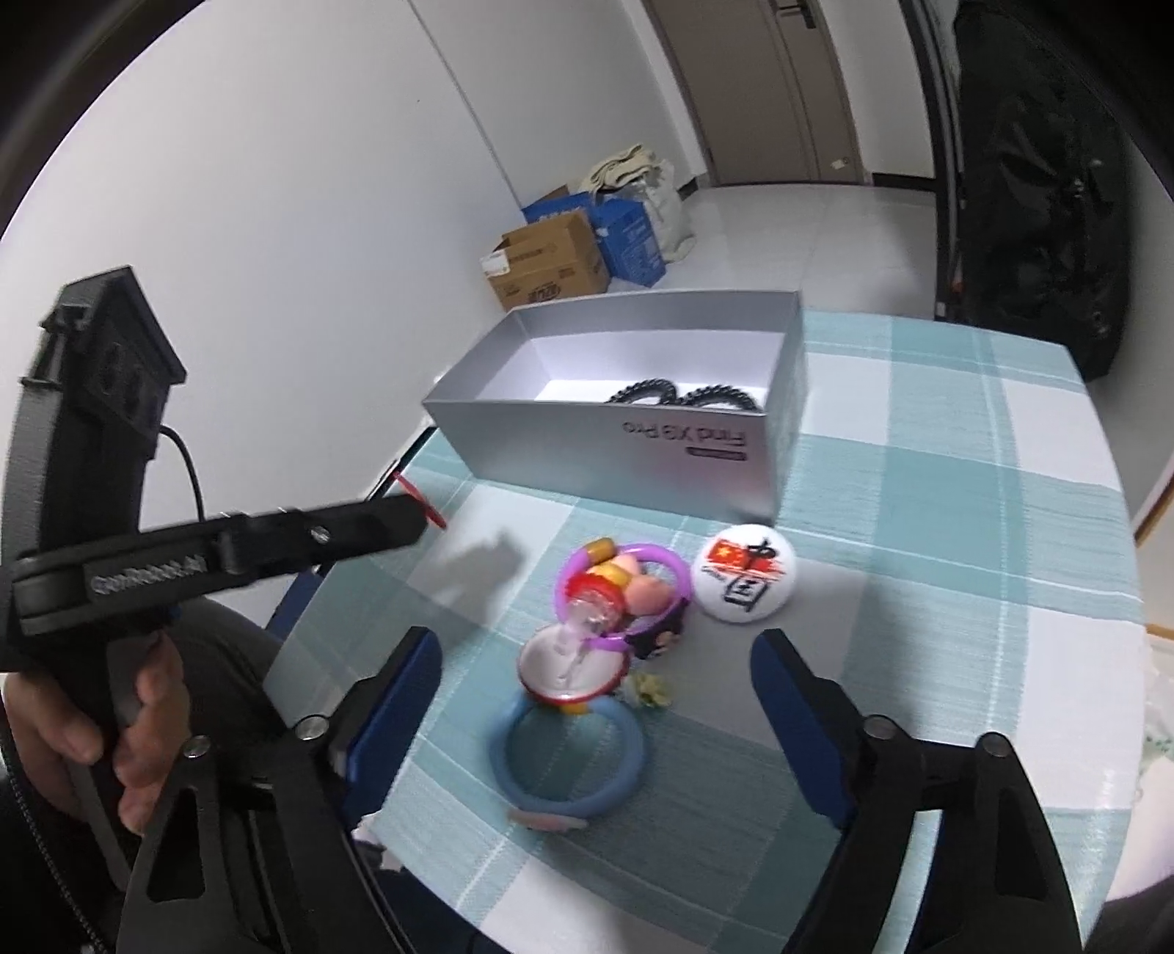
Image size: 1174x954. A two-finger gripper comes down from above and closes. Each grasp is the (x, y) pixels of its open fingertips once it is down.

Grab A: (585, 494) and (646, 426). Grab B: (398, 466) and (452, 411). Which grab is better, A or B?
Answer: A

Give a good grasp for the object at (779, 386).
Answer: [[754, 406], [826, 387]]

